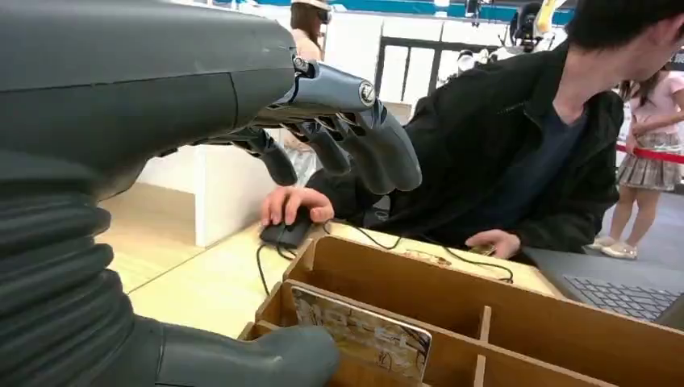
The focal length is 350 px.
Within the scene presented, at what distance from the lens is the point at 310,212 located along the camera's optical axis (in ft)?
1.763

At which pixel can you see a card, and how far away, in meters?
[363, 334], 0.133 meters

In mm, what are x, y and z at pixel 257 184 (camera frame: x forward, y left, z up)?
(543, 141, 17)

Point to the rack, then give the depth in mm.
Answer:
(516, 322), 165 mm

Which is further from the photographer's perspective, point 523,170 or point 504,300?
point 523,170

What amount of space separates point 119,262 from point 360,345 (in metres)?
0.364

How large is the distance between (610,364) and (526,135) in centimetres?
53.3

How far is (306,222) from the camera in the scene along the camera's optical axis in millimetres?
519

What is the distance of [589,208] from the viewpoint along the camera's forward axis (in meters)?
0.683

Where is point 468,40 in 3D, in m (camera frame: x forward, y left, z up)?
(5.107, -1.797, 2.302)

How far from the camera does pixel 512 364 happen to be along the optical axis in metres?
0.139

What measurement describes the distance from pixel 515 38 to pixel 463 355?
1978mm

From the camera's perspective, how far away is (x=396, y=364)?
13.7 centimetres

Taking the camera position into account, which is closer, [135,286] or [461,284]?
[461,284]

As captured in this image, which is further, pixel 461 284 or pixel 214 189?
pixel 214 189

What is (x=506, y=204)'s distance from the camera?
2.251 ft

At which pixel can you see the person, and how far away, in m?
[516,153], 0.625 m

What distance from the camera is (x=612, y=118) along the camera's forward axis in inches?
25.15

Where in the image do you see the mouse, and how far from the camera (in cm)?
(283, 235), 48.2 cm

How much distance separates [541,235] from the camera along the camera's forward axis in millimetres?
642
